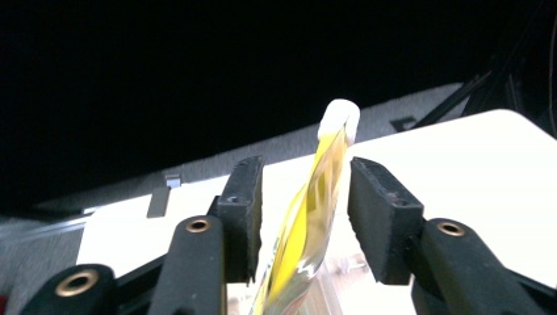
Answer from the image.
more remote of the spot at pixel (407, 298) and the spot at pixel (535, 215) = The spot at pixel (535, 215)
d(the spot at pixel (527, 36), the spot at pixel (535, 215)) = 99.2 centimeters
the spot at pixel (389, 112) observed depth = 114.2 centimeters
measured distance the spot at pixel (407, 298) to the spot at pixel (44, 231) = 131.0 centimeters
